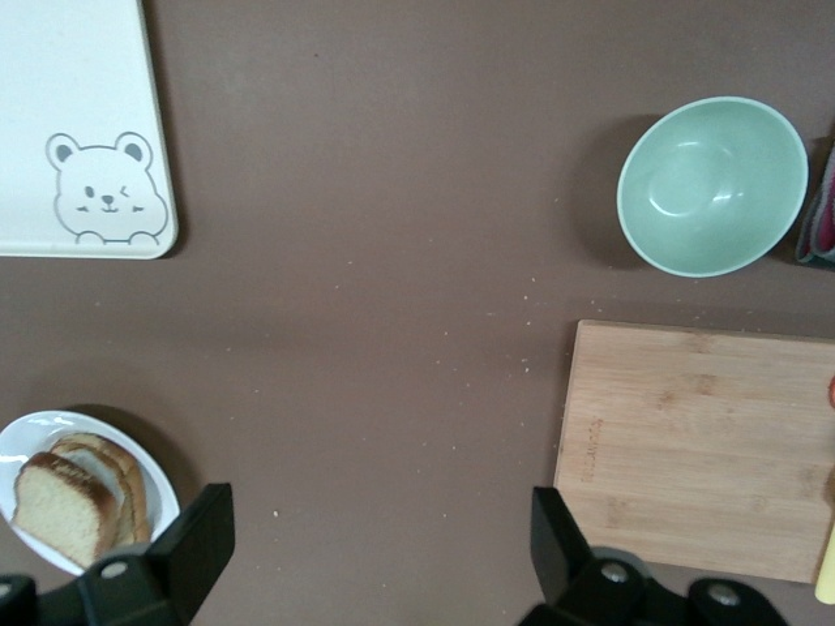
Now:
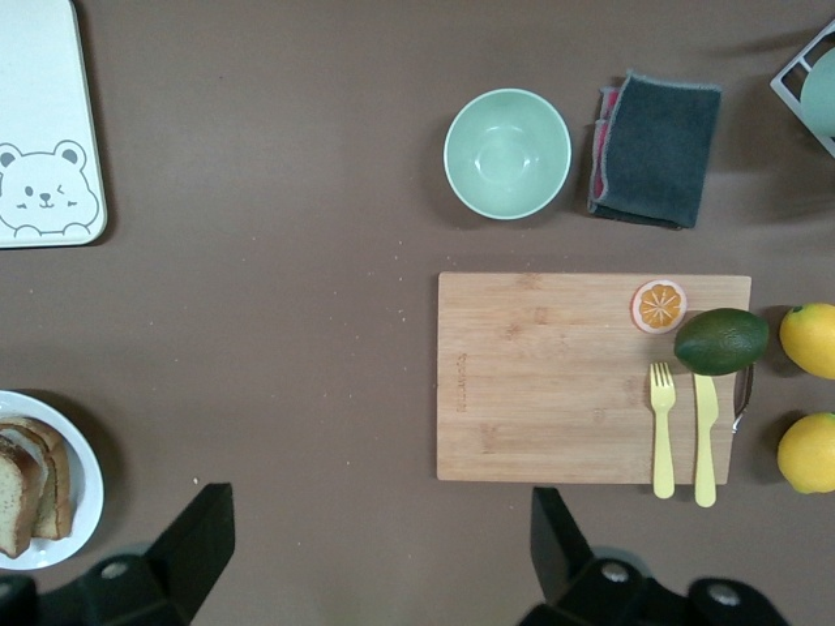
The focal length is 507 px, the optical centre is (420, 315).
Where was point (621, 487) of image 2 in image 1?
[769, 578]
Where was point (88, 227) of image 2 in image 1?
[156, 237]
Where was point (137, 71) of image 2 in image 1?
[211, 44]
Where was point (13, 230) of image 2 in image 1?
[75, 235]
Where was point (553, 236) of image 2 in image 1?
[738, 286]
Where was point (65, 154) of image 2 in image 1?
[129, 149]
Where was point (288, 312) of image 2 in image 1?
[387, 350]
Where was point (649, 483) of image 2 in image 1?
[809, 582]
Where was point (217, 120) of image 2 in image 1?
[309, 112]
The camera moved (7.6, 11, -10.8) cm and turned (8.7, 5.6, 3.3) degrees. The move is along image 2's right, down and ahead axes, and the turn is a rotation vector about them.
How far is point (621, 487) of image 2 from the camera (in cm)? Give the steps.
Match in image 1: (769, 578)
Lens distortion: small
With the camera's turn undone = (769, 578) rotated by (-8.7, -5.6, -3.3) degrees = (744, 643)
Shift in y = 643 - 487 = 156 px
Pixels from centre = 643 - 315 = 328 px
Depth = (focal length * move down - pixels from centre * move ahead) / shift = (507 * 11 - 328 * (-10.8)) / 156 = (5577 - (-3542.4)) / 156 = 9119.4 / 156 = 58.5 cm
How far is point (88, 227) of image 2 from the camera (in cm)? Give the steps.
Match in image 1: (156, 237)
Lens distortion: small
With the camera's turn undone = (156, 237) rotated by (-8.7, -5.6, -3.3) degrees = (90, 330)
Shift in y = 330 - 227 = 103 px
Pixels from centre = 330 - 315 = 15 px
Depth = (focal length * move down - pixels from centre * move ahead) / shift = (507 * 11 - 15 * (-10.8)) / 103 = (5577 - (-162)) / 103 = 5739 / 103 = 55.7 cm
